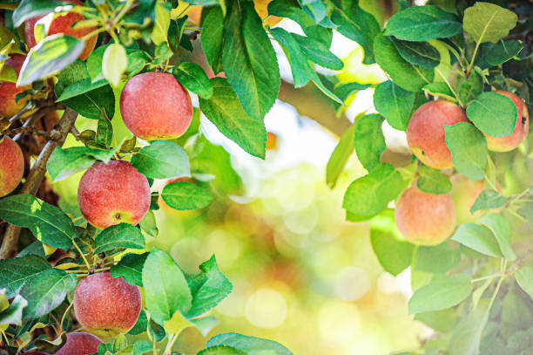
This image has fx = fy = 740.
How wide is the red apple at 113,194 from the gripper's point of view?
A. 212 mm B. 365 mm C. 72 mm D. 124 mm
C.

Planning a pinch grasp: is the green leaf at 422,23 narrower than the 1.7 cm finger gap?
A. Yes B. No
B.

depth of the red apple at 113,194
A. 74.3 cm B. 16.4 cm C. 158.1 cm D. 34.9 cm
A.

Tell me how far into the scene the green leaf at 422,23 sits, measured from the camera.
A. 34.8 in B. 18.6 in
A.

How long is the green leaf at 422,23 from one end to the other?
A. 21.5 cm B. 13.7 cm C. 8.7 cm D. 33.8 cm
C.

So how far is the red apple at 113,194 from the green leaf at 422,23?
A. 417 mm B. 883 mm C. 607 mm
A.

